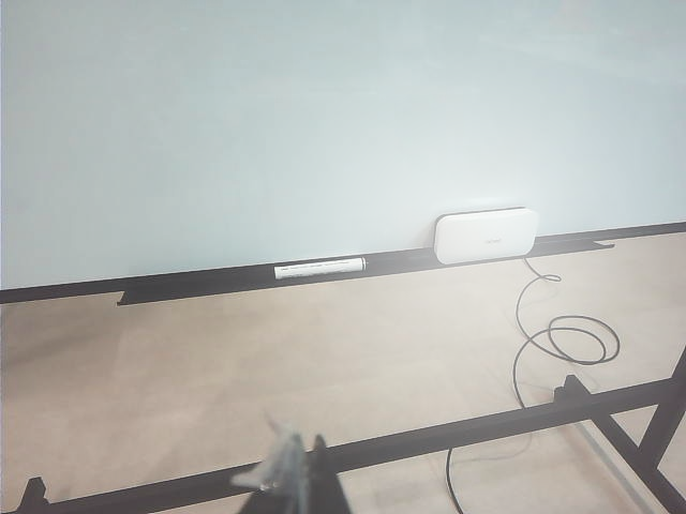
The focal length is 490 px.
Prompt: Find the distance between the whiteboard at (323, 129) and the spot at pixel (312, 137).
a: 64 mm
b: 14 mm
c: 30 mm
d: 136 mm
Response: b

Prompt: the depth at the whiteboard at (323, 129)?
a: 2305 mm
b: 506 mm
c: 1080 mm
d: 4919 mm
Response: b

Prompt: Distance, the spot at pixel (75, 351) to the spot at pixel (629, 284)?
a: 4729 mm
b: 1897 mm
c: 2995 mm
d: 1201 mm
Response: b

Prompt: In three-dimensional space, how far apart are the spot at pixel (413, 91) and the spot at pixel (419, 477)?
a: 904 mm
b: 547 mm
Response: a

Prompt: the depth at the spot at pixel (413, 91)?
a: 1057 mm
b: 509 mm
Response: b

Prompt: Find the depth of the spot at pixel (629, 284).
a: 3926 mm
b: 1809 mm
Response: b

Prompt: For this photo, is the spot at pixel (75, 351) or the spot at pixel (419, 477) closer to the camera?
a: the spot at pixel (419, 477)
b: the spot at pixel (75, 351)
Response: a

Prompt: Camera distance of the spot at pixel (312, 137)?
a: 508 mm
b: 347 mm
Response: a

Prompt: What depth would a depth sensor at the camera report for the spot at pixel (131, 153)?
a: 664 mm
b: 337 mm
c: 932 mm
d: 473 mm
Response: d

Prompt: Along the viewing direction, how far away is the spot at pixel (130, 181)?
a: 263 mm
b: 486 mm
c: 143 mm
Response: b

